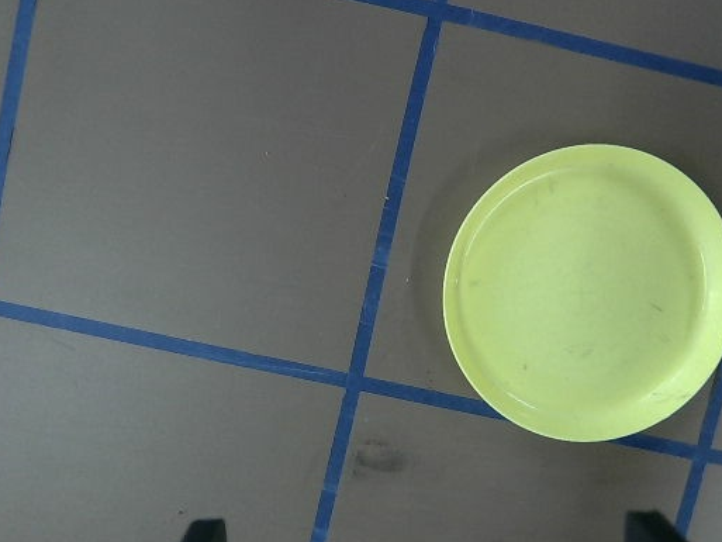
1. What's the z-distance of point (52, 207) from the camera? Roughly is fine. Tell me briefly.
Around 16in.
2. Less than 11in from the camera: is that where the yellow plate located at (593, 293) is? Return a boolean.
False
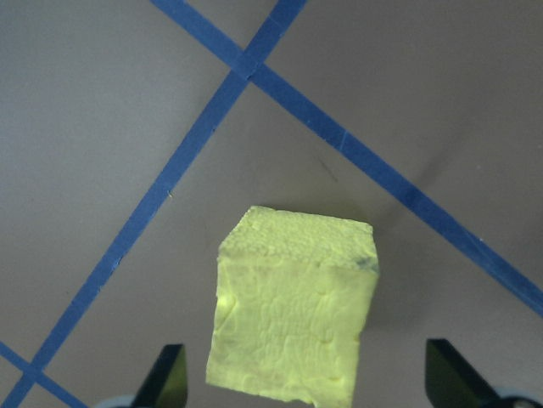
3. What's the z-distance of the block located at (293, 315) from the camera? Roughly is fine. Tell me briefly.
Around 6in.
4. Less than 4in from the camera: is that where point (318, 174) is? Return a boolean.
False
